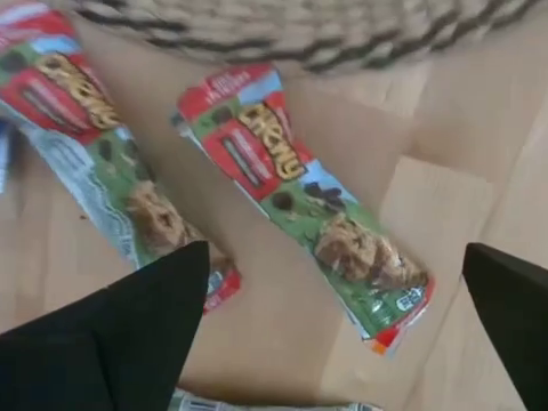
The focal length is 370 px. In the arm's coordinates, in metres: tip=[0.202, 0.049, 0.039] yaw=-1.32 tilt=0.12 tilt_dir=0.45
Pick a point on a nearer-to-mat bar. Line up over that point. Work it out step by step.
Nearer-to-mat bar: at (309, 200)
Where the gripper would land: (333, 235)
Offset right in the picture ≈ -0.009 m
Offset up in the picture ≈ 0.013 m
Picture right, in the arm's axes = (cos(yaw), sin(yaw)) = (cos(-1.32), sin(-1.32)) = (0.248, -0.969)
Picture up, in the arm's axes = (-sin(yaw), cos(yaw)) = (0.969, 0.248)
Move = offset right · picture right + offset up · picture up = -0.009 · (0.248, -0.969) + 0.013 · (0.969, 0.248) = (0.010, 0.012) m
Goal = tip + move = (0.202, 0.049) + (0.010, 0.012) = (0.212, 0.061) m
Length of the move = √(0.010² + 0.012²) = 0.016 m
Lined up before moving (within 0.02 m)? 0.016 < 0.02, so yes
